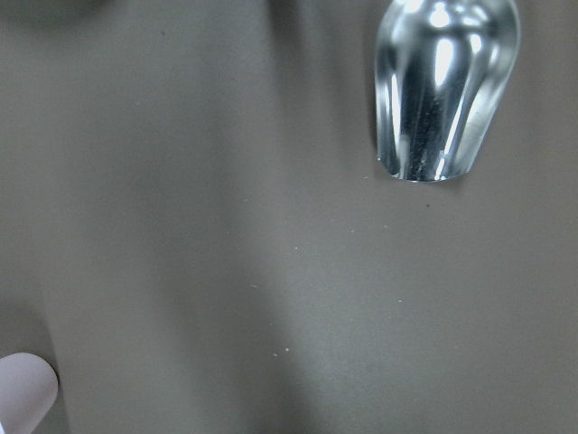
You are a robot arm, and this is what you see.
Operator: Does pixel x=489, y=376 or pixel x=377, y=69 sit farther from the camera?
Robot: pixel x=489, y=376
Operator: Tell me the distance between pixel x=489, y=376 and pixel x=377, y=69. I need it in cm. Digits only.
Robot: 26.9
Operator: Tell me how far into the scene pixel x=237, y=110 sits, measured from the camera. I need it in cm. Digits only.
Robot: 33.3
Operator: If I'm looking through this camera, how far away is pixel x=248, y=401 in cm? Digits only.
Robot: 35.8
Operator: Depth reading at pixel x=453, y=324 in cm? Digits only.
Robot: 34.8
